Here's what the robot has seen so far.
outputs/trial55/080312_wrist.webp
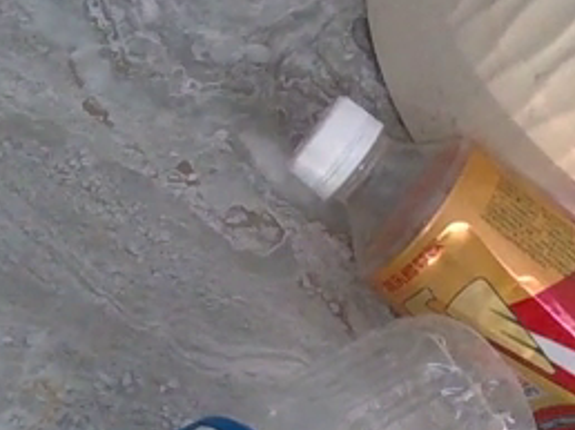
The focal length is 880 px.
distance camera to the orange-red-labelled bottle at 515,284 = 25.6 cm
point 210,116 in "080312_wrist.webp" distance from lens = 30.1 cm
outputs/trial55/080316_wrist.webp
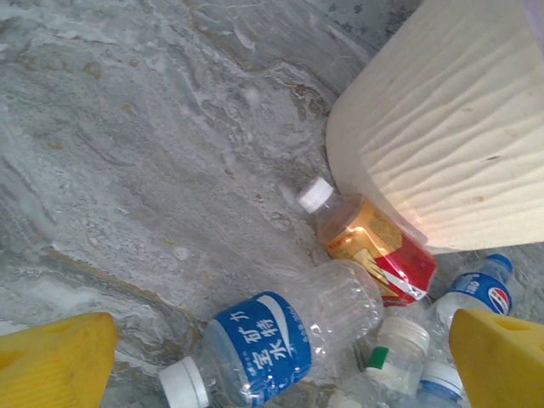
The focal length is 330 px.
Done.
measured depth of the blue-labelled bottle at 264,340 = 20.1 cm
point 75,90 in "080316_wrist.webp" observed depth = 26.0 cm
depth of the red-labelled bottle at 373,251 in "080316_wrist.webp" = 27.2 cm
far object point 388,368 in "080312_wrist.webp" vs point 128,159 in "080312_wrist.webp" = Point 128,159 in "080312_wrist.webp"
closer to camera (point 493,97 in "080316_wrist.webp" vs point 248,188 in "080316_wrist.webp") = Point 493,97 in "080316_wrist.webp"
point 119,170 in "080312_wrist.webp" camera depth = 28.2 cm
